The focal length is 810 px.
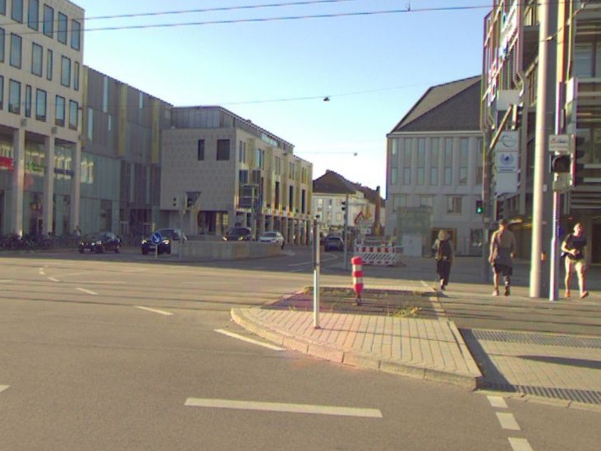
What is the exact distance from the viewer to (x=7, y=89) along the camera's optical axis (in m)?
60.9

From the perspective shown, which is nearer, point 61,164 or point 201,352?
point 201,352

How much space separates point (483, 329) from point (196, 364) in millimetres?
4510

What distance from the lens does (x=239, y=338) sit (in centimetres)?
906

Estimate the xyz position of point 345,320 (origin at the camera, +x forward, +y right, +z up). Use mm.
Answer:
(10046, 496, -1104)

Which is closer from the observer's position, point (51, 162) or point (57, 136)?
point (51, 162)

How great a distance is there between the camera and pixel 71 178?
235 feet

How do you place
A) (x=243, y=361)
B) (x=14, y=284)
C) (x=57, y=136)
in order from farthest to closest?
(x=57, y=136) → (x=14, y=284) → (x=243, y=361)

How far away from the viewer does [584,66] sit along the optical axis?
4389 cm

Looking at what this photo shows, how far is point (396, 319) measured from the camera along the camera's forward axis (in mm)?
10448

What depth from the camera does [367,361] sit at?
26.8ft

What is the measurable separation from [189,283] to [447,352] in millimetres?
8777

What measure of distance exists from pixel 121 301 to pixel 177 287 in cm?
315

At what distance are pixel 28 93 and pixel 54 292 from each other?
180ft

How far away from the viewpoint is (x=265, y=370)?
7459 millimetres

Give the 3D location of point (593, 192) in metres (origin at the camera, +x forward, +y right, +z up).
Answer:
(42.79, 13.77, 1.54)

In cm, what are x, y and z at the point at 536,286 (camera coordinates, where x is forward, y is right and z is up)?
(2032, 532, -136)

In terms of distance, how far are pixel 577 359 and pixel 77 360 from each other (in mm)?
4996

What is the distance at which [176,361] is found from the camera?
24.8 ft

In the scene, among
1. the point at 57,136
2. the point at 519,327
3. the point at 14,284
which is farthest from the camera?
the point at 57,136

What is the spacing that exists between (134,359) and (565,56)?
38710 mm

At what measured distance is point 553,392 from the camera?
7.22 m

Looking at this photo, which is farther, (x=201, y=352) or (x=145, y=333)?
(x=145, y=333)
